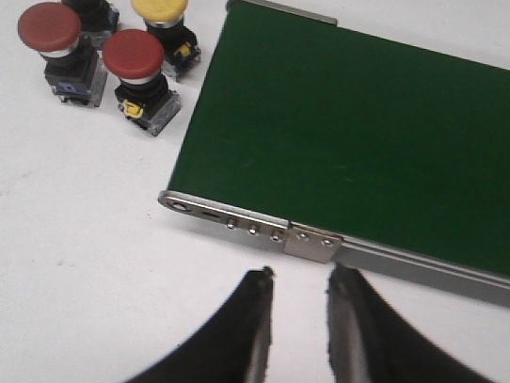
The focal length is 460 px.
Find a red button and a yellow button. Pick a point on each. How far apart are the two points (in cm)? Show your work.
Red button: at (49, 25), depth ≈ 30.5 cm
Yellow button: at (155, 4), depth ≈ 32.3 cm
Offset across the image ≈ 6.7 cm
Depth offset = 32.3 − 30.5 = 1.8 cm
Total distance = √(offset across the image² + depth offset²) = √(6.7² + 1.8²) = 6.9 cm
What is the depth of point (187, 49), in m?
0.362
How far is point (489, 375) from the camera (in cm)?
6.3
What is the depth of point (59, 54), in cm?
31.2
